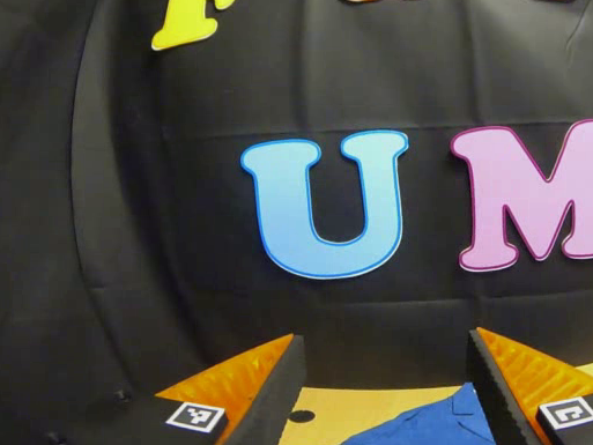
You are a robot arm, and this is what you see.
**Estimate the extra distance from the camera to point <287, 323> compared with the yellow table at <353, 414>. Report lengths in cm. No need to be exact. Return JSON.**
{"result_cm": 14}

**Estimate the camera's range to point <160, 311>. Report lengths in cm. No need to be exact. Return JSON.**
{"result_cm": 85}

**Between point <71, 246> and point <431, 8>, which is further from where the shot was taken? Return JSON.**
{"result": "point <71, 246>"}

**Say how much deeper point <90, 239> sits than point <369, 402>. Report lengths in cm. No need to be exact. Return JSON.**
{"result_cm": 12}

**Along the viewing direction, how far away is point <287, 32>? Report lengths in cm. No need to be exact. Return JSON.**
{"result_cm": 71}

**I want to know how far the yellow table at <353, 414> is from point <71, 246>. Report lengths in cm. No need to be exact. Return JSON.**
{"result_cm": 74}

